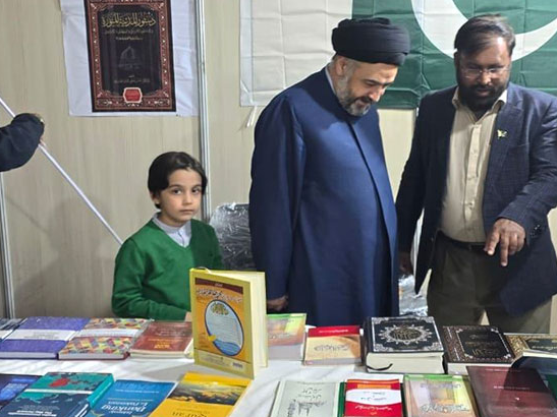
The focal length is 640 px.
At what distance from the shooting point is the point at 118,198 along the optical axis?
10.8ft

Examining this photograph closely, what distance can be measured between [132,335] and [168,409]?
40cm

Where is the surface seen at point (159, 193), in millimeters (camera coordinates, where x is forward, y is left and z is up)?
(2135, 390, 51)

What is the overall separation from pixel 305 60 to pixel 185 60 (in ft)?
1.91

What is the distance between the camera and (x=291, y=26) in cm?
300

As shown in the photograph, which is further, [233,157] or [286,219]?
[233,157]

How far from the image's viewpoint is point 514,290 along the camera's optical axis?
206 cm

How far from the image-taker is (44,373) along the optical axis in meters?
1.49

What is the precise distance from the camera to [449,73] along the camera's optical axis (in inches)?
116

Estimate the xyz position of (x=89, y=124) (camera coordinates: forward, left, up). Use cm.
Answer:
(322, 93, 42)

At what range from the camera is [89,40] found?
3139 millimetres

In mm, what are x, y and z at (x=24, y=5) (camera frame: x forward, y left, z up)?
(3132, 1217, 983)

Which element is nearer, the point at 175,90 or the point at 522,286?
the point at 522,286

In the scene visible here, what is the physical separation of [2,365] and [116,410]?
398 mm

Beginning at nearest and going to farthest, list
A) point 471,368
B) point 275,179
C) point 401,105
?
point 471,368, point 275,179, point 401,105

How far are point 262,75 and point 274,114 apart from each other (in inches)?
44.3

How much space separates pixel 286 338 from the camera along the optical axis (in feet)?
5.03

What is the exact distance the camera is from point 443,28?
2906 mm

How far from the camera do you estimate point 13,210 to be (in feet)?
11.0

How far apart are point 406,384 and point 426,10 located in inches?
81.5

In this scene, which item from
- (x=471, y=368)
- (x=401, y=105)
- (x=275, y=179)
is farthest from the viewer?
(x=401, y=105)

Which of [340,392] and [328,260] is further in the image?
[328,260]

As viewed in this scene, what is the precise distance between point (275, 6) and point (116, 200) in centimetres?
125
